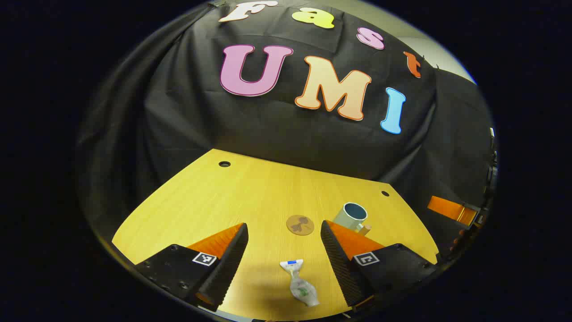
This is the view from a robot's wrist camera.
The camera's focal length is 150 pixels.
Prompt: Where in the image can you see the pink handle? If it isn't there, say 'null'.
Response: null

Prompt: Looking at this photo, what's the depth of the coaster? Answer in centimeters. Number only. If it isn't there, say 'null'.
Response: 36.0

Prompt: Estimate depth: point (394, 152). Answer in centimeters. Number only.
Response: 64.2

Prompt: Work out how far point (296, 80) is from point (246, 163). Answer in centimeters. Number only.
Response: 46.8

